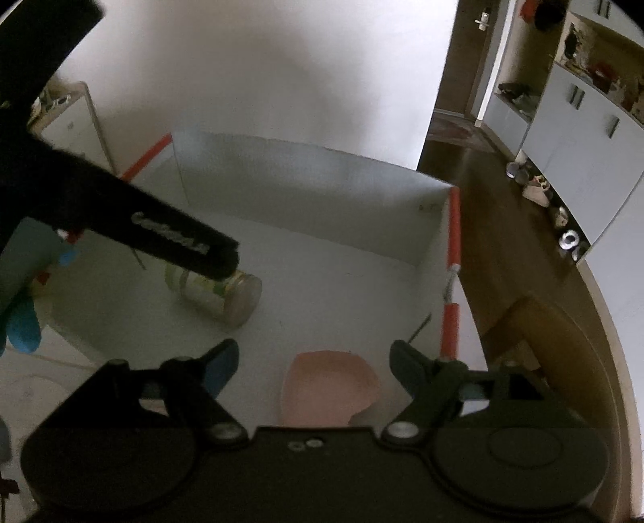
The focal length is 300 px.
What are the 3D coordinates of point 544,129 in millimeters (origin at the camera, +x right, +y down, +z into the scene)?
(1544, -974, 1406)

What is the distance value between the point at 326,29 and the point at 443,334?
92.2cm

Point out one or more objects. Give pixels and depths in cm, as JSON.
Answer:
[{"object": "pink bowl", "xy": [328, 388], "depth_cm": 19.0}]

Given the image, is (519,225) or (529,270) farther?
(519,225)

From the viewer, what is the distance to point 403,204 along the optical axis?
9.67 inches

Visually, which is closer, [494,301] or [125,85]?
[125,85]

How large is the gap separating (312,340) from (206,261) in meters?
0.137

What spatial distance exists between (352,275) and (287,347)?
0.095 meters

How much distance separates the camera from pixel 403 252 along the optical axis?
0.942ft

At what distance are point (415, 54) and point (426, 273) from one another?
34.60 inches

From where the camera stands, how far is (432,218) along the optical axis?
0.243 m

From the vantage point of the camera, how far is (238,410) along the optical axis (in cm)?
20.4

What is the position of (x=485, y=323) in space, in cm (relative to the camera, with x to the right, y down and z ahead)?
(70.4, 21.0, 109.8)

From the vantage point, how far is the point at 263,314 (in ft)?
0.840

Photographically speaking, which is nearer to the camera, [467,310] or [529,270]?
[467,310]

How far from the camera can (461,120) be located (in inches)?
87.82

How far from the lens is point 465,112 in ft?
7.466

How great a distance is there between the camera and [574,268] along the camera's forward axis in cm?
128.9
